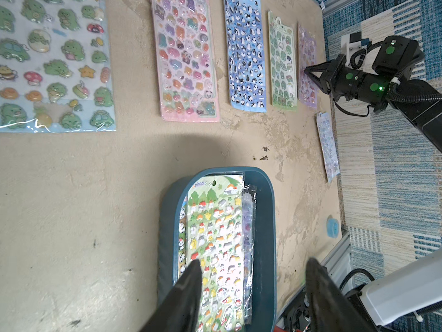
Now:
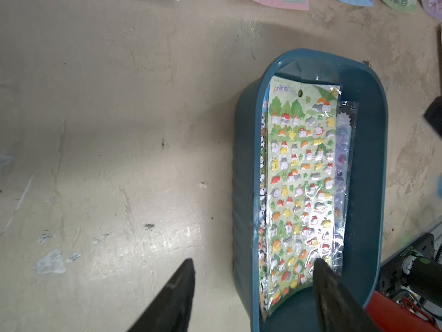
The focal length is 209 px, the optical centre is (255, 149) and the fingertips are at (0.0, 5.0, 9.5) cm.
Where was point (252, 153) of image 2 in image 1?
[172, 241]
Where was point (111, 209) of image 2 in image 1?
[37, 316]
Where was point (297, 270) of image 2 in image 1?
[215, 329]
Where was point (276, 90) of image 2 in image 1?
[194, 186]
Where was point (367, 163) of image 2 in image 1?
[264, 230]
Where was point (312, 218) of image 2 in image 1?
[226, 279]
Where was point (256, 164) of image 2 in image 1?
[175, 249]
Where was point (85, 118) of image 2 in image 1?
[20, 237]
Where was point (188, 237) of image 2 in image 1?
[114, 323]
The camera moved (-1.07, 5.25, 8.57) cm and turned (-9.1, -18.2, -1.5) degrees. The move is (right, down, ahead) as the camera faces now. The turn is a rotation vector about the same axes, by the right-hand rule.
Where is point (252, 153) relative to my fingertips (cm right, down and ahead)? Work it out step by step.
In image 1: (172, 241)
Lens distortion: small, but non-square pixels can throw off triangulation
Estimated depth ≈ 15.4 cm
Right of the camera = (x - centre x) * depth / focal length = (252 - 255) * 15.4 / 209 = -0.2 cm
Down from the camera = (y - centre y) * depth / focal length = (153 - 149) * 15.4 / 209 = 0.3 cm
Offset = (right, down, depth) - fingertips = (-0.2, 0.3, 15.4) - (0.0, 5.0, 9.5) = (-0.2, -4.7, 5.9) cm
Would the fingertips close on that exact spot? no
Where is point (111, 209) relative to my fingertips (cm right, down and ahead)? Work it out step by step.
In image 1: (37, 316)
Lens distortion: small
Without the rotation = (37, 316) rotated by (9.1, 18.2, 1.5) degrees = (153, 237)
Parallax in x = 153 - 111 = 42 px
Pixels from centre = 153 - 255 = -102 px
Depth = (focal length * move right - pixels from centre * move ahead) / parallax = (209 * (-1.07) - (-102) * 8.57) / 42 = (-223.63 - (-874.14)) / 42 = 650.51 / 42 = 15.5 cm
Right of the camera ≈ -10.7 cm
Down from the camera ≈ 4.2 cm
Offset = (right, down, depth) - fingertips = (-10.7, 4.2, 15.5) - (0.0, 5.0, 9.5) = (-10.7, -0.8, 6.0) cm
Would the fingertips close on that exact spot? no
